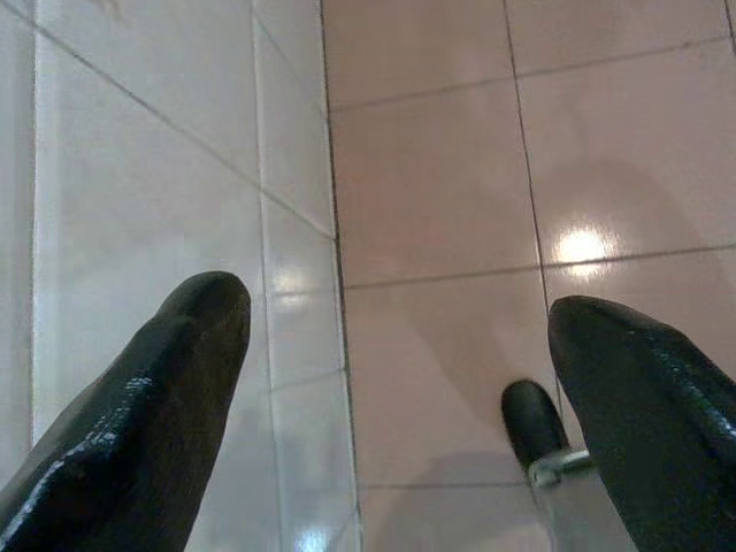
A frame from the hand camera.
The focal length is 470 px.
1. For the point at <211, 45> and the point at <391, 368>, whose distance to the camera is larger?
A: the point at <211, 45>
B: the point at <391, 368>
B
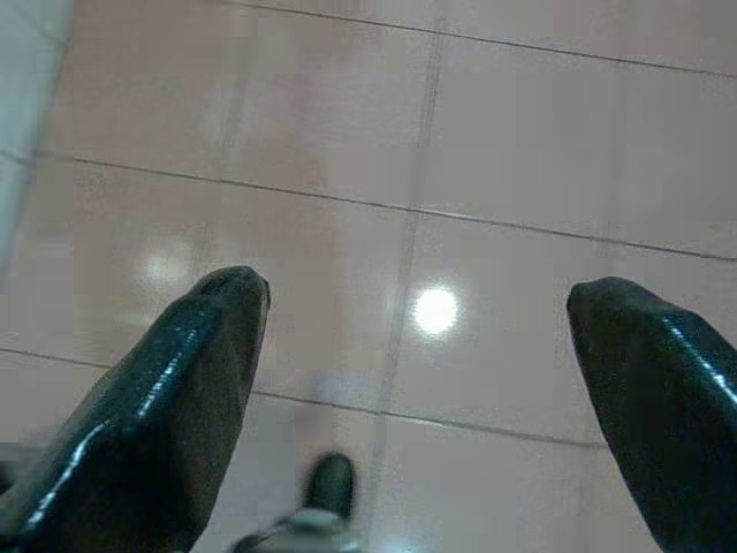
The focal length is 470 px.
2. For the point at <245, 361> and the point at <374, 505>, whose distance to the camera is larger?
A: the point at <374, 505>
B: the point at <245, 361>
A
